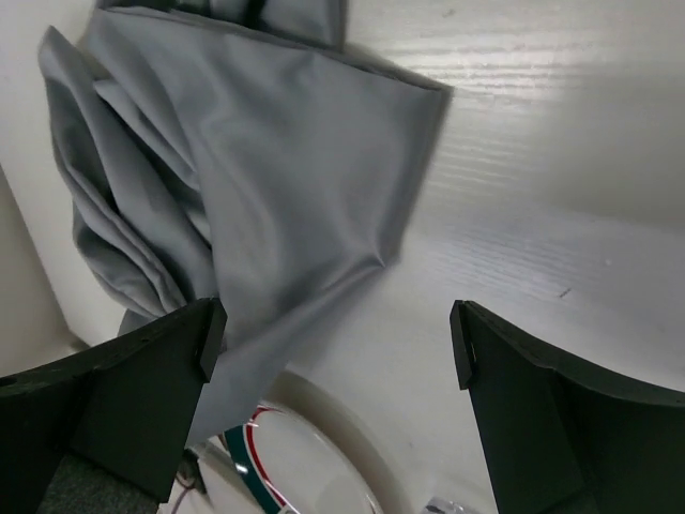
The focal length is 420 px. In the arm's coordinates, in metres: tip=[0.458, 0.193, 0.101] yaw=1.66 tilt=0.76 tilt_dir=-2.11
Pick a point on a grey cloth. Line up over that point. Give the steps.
Grey cloth: pixel (241, 165)
Going straight down, the gripper lands at: (439, 236)
Offset right in the picture ~ -0.134 m
Offset up in the picture ~ 0.017 m
Picture right, in the arm's axes = (cos(yaw), sin(yaw)) = (cos(1.66), sin(1.66)) = (-0.089, 0.996)
Picture up, in the arm's axes = (-sin(yaw), cos(yaw)) = (-0.996, -0.089)
Move = offset right * picture right + offset up * picture up = -0.134 * (-0.089, 0.996) + 0.017 * (-0.996, -0.089) = (-0.005, -0.135) m
New position = tip + move = (0.458, 0.193) + (-0.005, -0.135) = (0.453, 0.058) m
Distance to move = sqrt((-0.005)**2 + (-0.135)**2) = 0.135 m
Lined up before moving (within 0.02 m)? 0.135 >= 0.02, so no
